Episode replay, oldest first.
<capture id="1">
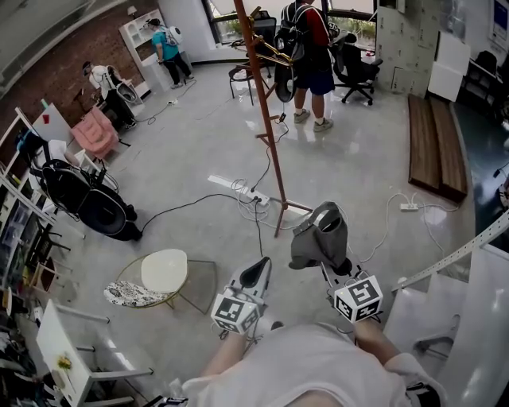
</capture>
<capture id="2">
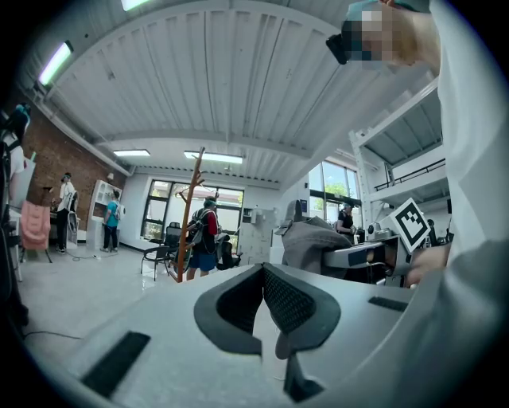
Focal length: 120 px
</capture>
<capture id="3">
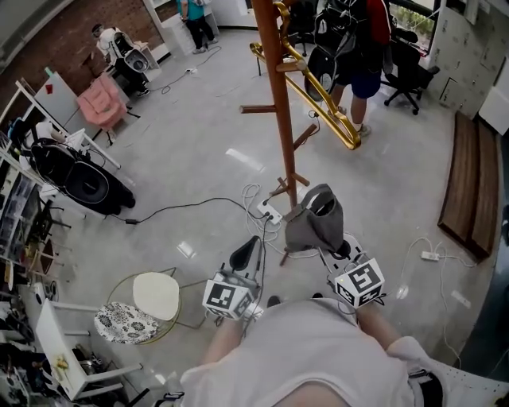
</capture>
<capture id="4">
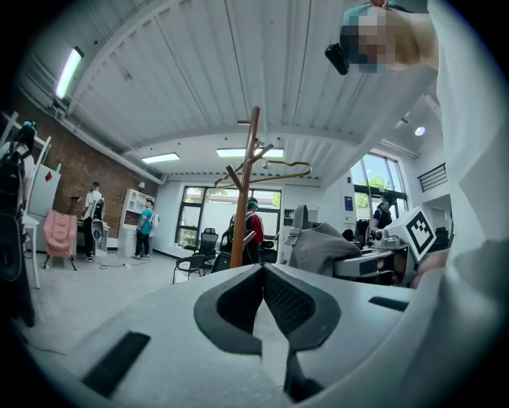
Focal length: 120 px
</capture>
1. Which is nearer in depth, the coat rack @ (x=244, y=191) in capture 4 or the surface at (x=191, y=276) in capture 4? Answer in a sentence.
Of the surface at (x=191, y=276) in capture 4 and the coat rack @ (x=244, y=191) in capture 4, the one nearer the lens is the coat rack @ (x=244, y=191) in capture 4.
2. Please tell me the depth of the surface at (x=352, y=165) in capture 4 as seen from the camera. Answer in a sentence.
The surface at (x=352, y=165) in capture 4 lies at roughly 213 cm from the camera.
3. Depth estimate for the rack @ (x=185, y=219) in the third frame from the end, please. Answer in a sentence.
The rack @ (x=185, y=219) in the third frame from the end has a depth from the camera of 68 cm.
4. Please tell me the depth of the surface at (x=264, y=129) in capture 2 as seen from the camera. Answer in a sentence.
By my estimate, the surface at (x=264, y=129) in capture 2 is 196 cm from the camera.
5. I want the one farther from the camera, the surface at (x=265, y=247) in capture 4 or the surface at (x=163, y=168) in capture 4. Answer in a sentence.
When the surface at (x=265, y=247) in capture 4 and the surface at (x=163, y=168) in capture 4 are compared by camera distance, the farther is the surface at (x=163, y=168) in capture 4.
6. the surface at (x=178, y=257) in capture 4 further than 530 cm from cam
No.
